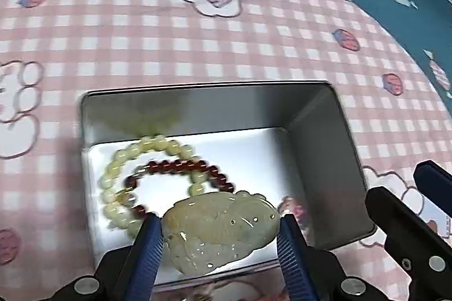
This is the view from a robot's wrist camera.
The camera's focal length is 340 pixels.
> Should a person facing the camera turn right to look at the pink checked cloth near [89, 17]?
Yes.
> Suppose the picture is rotated 270 degrees counterclockwise. Is the pink checked cloth near [89, 17] then in the bottom or top half?
Top.
